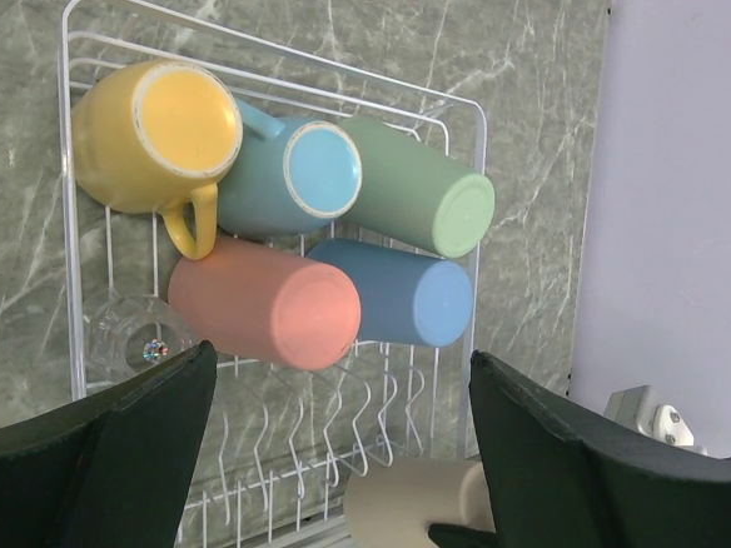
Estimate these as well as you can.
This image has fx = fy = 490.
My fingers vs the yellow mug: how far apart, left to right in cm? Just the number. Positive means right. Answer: -9.3
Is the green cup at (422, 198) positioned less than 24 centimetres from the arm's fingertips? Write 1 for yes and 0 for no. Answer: 1
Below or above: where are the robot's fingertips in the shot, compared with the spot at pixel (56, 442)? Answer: above
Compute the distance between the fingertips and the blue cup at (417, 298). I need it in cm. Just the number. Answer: 17.8
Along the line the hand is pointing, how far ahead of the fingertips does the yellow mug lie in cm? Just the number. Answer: 12.9
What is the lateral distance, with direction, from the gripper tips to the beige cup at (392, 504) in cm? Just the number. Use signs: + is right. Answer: +3.1
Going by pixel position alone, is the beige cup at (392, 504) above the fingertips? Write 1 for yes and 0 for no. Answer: 0
